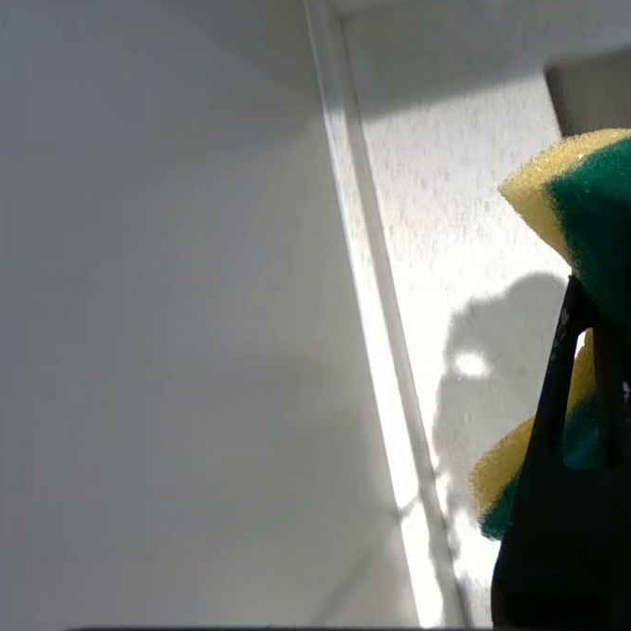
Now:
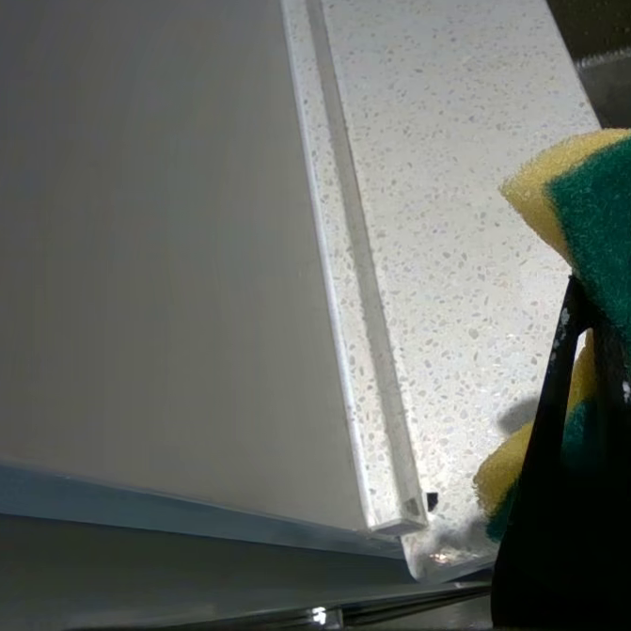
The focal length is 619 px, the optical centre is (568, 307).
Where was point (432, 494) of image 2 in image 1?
out of view
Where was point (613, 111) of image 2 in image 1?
out of view
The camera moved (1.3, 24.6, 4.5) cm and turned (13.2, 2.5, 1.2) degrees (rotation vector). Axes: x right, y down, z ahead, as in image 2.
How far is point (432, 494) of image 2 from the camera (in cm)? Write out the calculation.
Same point in image 1: out of view, so can't triangulate
Depth by eye ≈ 23.4 cm
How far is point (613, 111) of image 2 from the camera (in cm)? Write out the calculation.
Same point in image 1: out of view, so can't triangulate
Depth by eye ≈ 57.3 cm
